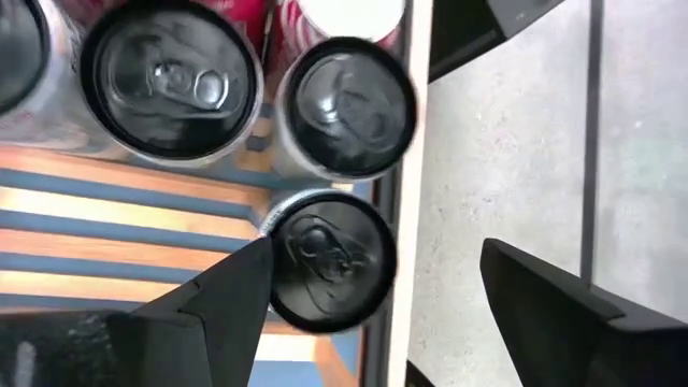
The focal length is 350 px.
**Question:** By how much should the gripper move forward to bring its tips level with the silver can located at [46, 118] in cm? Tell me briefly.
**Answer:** 1.6 centimeters.

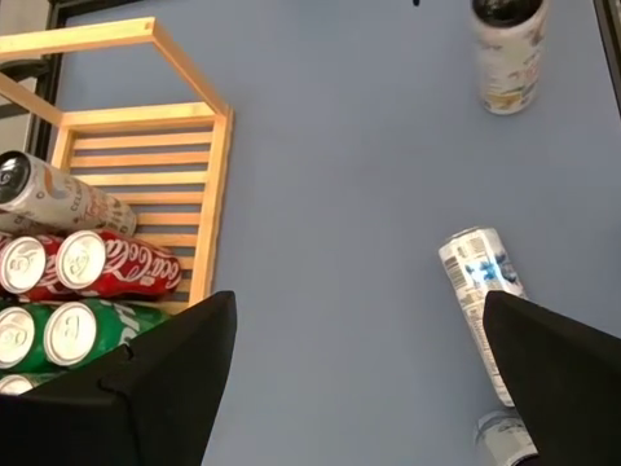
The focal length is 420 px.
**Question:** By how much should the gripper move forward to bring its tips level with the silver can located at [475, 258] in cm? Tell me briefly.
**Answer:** 24.7 centimeters.

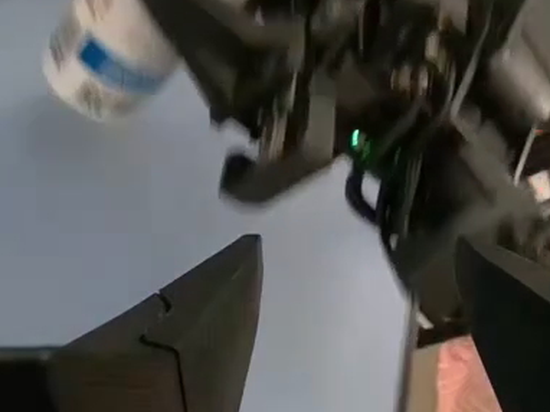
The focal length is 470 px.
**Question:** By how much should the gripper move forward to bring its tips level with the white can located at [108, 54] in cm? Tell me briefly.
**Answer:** 12.7 centimeters.

